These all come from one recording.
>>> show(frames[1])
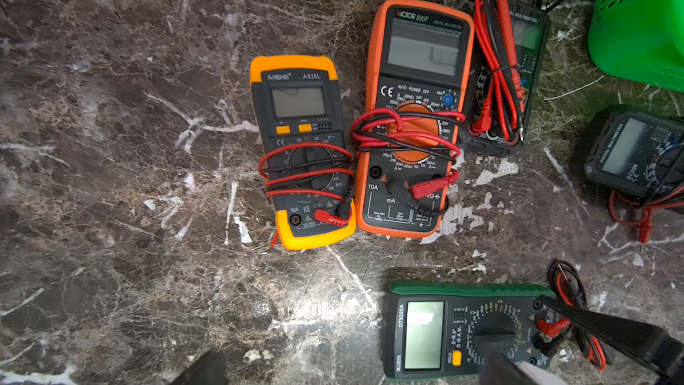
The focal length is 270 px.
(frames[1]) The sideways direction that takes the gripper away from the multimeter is left.
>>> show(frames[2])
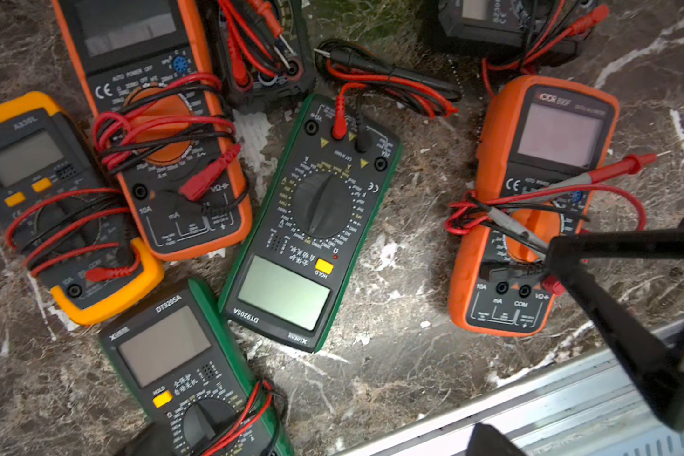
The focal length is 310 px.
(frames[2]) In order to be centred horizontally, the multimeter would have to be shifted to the right.
